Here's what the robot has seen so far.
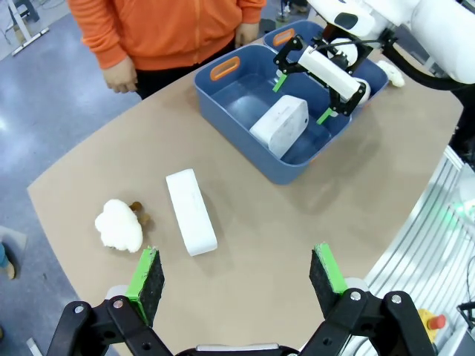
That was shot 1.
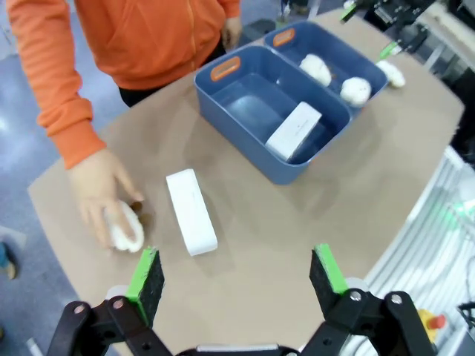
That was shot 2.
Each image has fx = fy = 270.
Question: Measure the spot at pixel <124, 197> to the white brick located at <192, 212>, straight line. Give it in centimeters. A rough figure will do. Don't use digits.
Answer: sixteen centimetres

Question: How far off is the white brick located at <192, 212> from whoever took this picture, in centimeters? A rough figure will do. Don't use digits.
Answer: forty-one centimetres

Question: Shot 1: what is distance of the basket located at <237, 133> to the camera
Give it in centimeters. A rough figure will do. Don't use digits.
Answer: forty-eight centimetres

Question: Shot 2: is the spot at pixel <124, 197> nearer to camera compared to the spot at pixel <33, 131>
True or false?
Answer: true

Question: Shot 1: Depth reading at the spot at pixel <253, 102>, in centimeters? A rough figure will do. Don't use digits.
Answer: fifty-eight centimetres

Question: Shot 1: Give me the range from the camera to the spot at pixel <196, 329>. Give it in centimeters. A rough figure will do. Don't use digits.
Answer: forty centimetres

